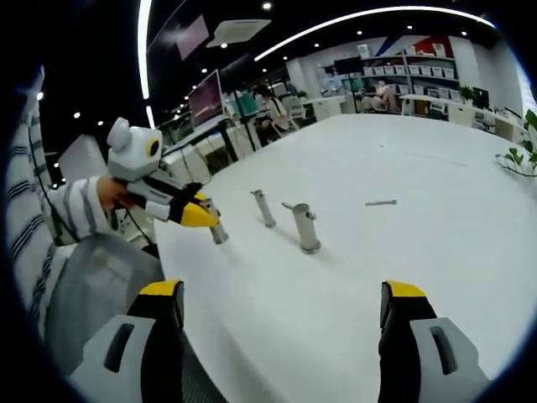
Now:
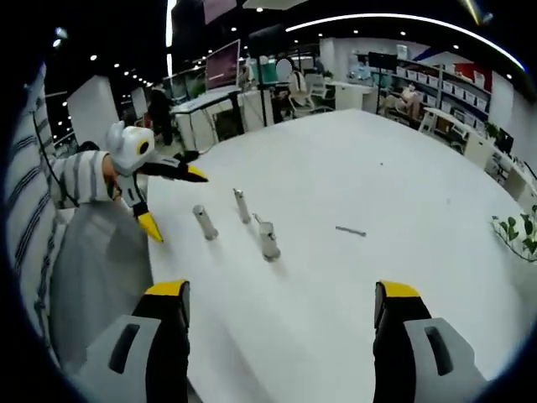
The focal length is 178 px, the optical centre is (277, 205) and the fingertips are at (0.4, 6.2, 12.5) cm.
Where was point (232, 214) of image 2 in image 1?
[253, 223]
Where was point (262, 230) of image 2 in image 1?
[297, 214]
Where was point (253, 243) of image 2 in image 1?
[286, 241]
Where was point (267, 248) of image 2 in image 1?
[305, 239]
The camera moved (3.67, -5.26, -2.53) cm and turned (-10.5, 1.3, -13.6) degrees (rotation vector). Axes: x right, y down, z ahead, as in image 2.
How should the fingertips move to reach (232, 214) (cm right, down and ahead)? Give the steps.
Same point in image 1: (253, 223)
Lens distortion: small
Corrected for the turn = (253, 223) rotated by (10.5, -1.3, 13.6) degrees = (249, 184)
Shift in y = 184 - 214 = -30 px
Pixels from centre = 184 - 205 = -21 px
Depth = (focal length × move down - pixels from centre × move ahead) / shift = (178 × (-5.26) - (-21) × (-2.53)) / (-30) = (-936.28 - 53.13) / (-30) = -989.41 / (-30) = 33.0 cm
Right of the camera ≈ -8.6 cm
Down from the camera ≈ 1.7 cm
From the fingertips = (right, down, depth) - fingertips = (-8.6, 1.7, 33.0) - (0.4, 6.2, 12.5) = (-9.0, -4.5, 20.5) cm
Between the fingers? no
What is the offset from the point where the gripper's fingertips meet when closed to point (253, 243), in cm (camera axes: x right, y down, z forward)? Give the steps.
Same point in image 1: (286, 241)
Lens distortion: small
Corrected for the turn = (286, 241) rotated by (10.5, -1.3, 13.6) degrees = (277, 209)
Shift in y = 209 - 243 = -34 px
Pixels from centre = 209 - 205 = 4 px
Depth = (focal length × move down - pixels from centre × move ahead) / shift = (178 × (-5.26) - 4 × (-2.53)) / (-34) = (-936.28 - (-10.12)) / (-34) = -926.16 / (-34) = 27.2 cm
Right of the camera = (x - centre x) × depth / focal length = (253 - 277) × 27.2 / 178 = -3.7 cm
Down from the camera = (y - centre y) × depth / focal length = (243 - 205) × 27.2 / 178 = 5.8 cm
From the fingertips = (right, down, depth) - fingertips = (-3.7, 5.8, 27.2) - (0.4, 6.2, 12.5) = (-4.1, -0.4, 14.7) cm
Between the fingers? no
